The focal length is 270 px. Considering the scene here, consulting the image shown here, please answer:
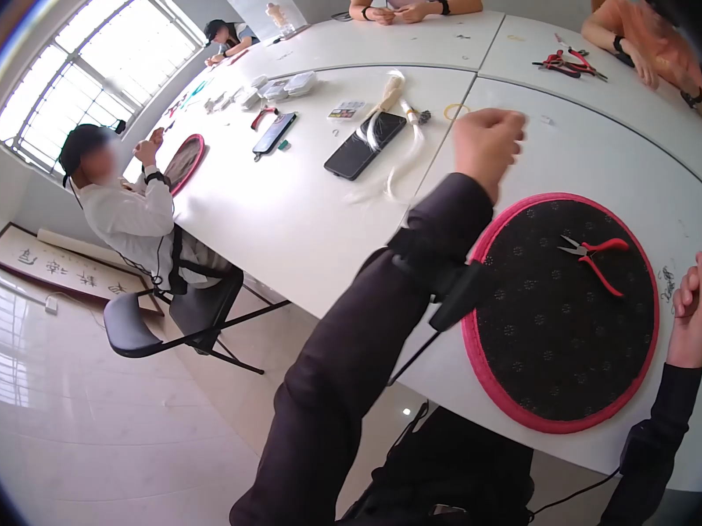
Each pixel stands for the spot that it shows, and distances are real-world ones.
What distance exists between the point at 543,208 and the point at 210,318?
43.66 inches

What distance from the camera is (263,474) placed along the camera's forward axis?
0.150 meters

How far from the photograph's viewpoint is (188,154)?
79.3 cm

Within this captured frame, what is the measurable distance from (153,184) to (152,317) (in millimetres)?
1633

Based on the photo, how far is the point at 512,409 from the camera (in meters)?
0.220

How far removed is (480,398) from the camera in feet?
0.797

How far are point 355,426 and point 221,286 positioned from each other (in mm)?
916

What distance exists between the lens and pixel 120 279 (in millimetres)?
1770

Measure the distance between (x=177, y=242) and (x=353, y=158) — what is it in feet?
2.376

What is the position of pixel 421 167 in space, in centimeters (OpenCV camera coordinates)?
(10.8, -15.0, 39.0)

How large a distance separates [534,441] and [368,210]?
0.383 m

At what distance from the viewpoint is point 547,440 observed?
187 millimetres

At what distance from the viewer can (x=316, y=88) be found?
0.617 metres

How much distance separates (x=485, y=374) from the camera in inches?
9.78

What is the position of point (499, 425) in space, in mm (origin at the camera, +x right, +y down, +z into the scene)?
(163, 176, 222)

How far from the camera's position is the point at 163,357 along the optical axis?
1.334 metres

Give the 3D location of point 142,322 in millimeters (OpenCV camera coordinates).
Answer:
(-829, 221, 810)

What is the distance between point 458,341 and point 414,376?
0.213ft
